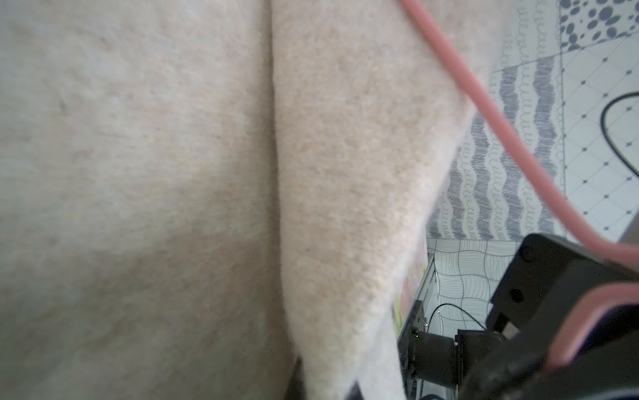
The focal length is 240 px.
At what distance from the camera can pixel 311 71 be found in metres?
0.085

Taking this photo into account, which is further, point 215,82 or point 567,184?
point 567,184

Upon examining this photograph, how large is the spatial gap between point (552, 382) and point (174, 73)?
0.452 feet

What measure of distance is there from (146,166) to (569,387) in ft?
0.422

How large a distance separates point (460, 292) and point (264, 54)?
70.7 cm

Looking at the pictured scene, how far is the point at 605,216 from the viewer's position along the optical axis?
46.0cm

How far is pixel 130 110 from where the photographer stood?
0.066 meters

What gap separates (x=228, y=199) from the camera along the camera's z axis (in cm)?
9.0

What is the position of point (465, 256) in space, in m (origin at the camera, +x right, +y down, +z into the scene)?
(0.371, 0.132, 0.608)

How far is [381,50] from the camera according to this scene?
0.076 m

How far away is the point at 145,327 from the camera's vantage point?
0.069m

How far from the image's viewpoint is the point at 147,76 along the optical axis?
0.230 ft

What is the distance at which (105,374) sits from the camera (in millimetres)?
62

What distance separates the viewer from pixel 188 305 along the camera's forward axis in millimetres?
79

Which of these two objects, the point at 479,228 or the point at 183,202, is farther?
the point at 479,228

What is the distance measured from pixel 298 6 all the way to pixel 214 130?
5.5cm

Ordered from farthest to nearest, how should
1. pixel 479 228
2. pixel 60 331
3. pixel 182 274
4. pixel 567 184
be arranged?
pixel 479 228 → pixel 567 184 → pixel 182 274 → pixel 60 331

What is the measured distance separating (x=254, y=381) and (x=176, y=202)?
74mm

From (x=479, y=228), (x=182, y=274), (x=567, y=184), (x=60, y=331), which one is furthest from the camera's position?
(x=479, y=228)

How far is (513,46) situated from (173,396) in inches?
28.11

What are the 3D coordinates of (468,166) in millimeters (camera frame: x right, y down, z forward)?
(357, -76, 576)

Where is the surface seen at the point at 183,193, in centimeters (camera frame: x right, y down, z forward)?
(-4.3, -0.2, 7.7)
